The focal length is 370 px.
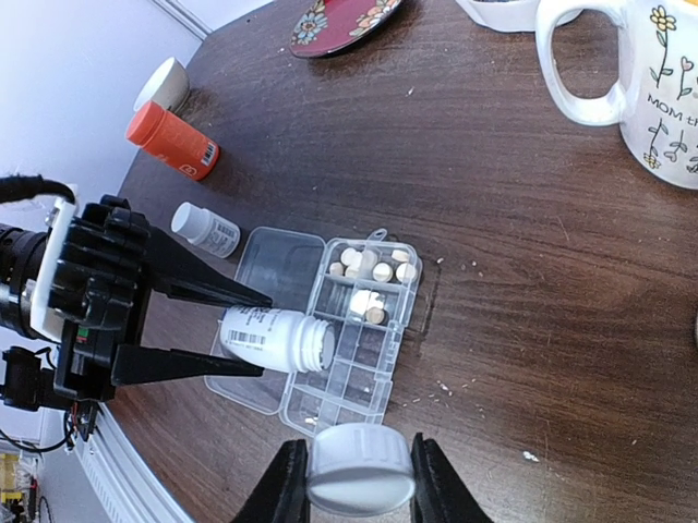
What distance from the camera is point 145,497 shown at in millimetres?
292

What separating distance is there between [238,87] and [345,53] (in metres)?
0.187

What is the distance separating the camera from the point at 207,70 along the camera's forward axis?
56.8 centimetres

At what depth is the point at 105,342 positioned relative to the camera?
136 millimetres

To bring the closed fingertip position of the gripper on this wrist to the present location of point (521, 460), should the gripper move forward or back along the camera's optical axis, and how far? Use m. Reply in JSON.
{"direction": "forward", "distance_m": 0.064}

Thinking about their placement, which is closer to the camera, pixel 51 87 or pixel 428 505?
pixel 428 505

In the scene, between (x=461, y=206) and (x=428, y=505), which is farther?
(x=461, y=206)

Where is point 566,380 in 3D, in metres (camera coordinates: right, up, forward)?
(0.107, -0.062, 0.159)

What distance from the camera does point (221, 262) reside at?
1.101ft

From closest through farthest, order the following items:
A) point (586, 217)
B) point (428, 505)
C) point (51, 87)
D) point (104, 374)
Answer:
point (428, 505) < point (104, 374) < point (586, 217) < point (51, 87)

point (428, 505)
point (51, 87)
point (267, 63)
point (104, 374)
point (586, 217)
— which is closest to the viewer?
point (428, 505)

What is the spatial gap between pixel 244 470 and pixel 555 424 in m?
0.219

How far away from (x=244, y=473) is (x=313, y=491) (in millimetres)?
208

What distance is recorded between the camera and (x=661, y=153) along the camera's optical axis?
138mm

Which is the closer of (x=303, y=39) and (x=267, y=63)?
(x=303, y=39)

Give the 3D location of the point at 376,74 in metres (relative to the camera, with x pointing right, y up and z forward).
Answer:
(0.021, 0.170, 0.313)

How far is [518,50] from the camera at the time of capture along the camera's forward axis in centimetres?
23.9

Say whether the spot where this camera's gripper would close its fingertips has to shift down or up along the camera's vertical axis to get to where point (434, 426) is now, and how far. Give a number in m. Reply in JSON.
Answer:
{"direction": "down", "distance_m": 0.039}

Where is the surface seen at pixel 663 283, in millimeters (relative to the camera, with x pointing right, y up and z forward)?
(160, -13, 145)

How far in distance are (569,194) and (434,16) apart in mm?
235

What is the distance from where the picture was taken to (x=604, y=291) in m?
0.163

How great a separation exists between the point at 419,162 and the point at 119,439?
17.57 inches

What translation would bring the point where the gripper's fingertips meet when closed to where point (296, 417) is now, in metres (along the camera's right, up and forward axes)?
(-0.041, -0.053, 0.140)

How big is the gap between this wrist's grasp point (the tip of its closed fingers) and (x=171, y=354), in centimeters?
10.7

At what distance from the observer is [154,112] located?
0.335 m

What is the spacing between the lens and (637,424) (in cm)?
13.1

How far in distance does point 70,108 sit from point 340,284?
693 mm
